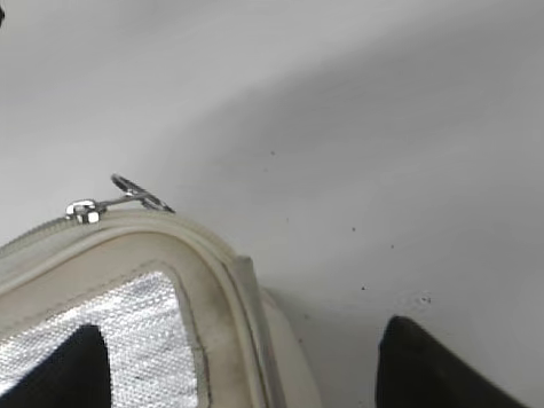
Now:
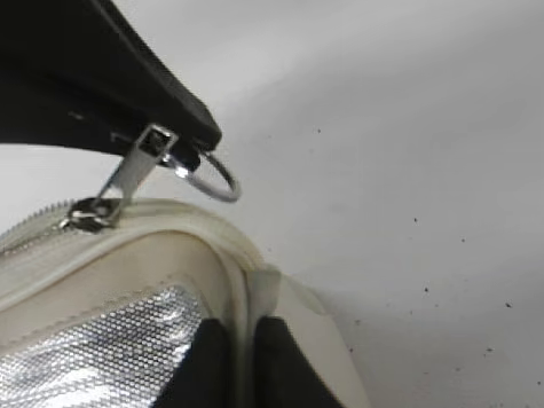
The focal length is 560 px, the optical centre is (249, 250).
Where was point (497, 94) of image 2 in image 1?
[417, 127]
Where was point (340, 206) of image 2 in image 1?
[290, 218]
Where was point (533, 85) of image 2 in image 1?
[444, 120]
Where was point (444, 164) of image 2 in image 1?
[375, 184]
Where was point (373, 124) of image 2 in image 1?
[317, 149]
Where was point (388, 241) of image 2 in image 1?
[330, 247]
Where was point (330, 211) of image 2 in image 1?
[281, 222]
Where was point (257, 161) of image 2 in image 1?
[218, 179]
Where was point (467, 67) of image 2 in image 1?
[393, 104]
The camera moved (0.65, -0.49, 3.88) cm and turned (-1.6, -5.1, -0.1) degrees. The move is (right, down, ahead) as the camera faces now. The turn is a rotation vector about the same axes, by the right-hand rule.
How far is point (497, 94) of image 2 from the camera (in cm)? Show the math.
Same point in image 1: (417, 127)
Lens distortion: small
With the camera's turn undone = (417, 127) rotated by (1.6, 5.1, 0.1) degrees = (475, 107)
Disparity in x = 475 - 497 = -22 px
Pixels from centre = 475 - 249 = 226 px
Depth = (focal length · move right - pixels from centre · move ahead) / disparity = (560 · 0.65 - 226 · 3.88) / (-22) = (364 - 876.88) / (-22) = -512.88 / (-22) = 23.3 cm
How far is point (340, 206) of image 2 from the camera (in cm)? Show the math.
Same point in image 1: (290, 218)
Lens distortion: small
With the camera's turn undone = (290, 218) rotated by (1.6, 5.1, 0.1) degrees = (341, 202)
Disparity in y = 202 - 206 = -4 px, too small to triangulate
Estimated depth ≈ 24.2 cm
